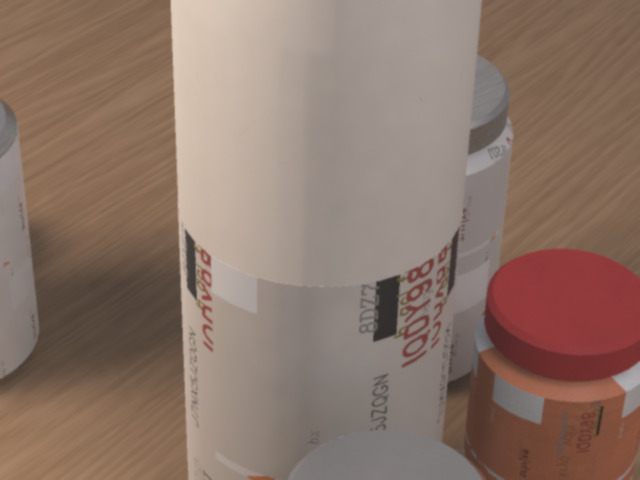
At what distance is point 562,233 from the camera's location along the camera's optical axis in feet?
2.472

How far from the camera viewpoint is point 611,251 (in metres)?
0.743

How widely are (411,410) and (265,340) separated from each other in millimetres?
58

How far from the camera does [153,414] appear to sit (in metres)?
0.649

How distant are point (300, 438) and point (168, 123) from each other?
0.348 meters

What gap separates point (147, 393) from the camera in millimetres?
659

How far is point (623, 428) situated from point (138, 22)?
45.2 cm

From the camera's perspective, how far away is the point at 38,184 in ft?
2.546

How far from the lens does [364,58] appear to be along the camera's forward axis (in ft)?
1.388

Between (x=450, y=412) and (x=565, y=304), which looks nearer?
(x=565, y=304)

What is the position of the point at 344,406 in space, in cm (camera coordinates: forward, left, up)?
(49.6, -0.7, -5.1)

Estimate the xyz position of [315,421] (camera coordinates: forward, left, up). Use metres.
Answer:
(0.499, 0.001, -0.056)

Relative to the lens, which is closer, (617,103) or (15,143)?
(15,143)

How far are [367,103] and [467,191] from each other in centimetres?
17.8

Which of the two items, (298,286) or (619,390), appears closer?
(298,286)

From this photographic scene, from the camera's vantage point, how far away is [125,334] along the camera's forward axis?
688 mm

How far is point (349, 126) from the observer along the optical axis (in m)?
0.435
